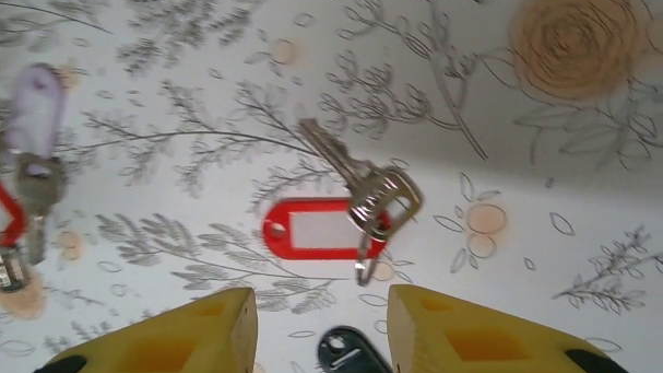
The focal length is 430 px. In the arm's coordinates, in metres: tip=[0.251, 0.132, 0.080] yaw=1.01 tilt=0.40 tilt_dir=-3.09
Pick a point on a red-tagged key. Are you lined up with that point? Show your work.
Red-tagged key: at (319, 232)
Where the gripper would land: (362, 218)
Error right in the image ≈ -0.016 m
Error up in the image ≈ -0.007 m
Image right, in the arm's axes = (cos(yaw), sin(yaw)) = (cos(1.01), sin(1.01)) = (0.532, 0.847)
Image up, in the arm's axes = (-sin(yaw), cos(yaw)) = (-0.847, 0.532)
Move = error right × image right + error up × image up = -0.016 × (0.532, 0.847) + (-0.007) × (-0.847, 0.532) = (-0.003, -0.017) m
Target = tip + move = (0.251, 0.132) + (-0.003, -0.017) = (0.248, 0.115) m
Length of the move = √((-0.003)² + (-0.017)²) = 0.017 m
Lined up (within 0.02 m)? 0.017 < 0.02, so yes
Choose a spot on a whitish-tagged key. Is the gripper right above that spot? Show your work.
Whitish-tagged key: at (32, 115)
Where the gripper would land: (362, 218)
Error right in the image ≈ -0.145 m
Error up in the image ≈ 0.040 m
Image right, in the arm's axes = (cos(yaw), sin(yaw)) = (cos(1.01), sin(1.01)) = (0.532, 0.847)
Image up, in the arm's axes = (-sin(yaw), cos(yaw)) = (-0.847, 0.532)
Move = error right × image right + error up × image up = -0.145 × (0.532, 0.847) + 0.040 × (-0.847, 0.532) = (-0.111, -0.102) m
Target = tip + move = (0.251, 0.132) + (-0.111, -0.102) = (0.140, 0.030) m
Length of the move = √((-0.111)² + (-0.102)²) = 0.151 m
Lined up (within 0.02 m)? 0.151 ≥ 0.02, so no
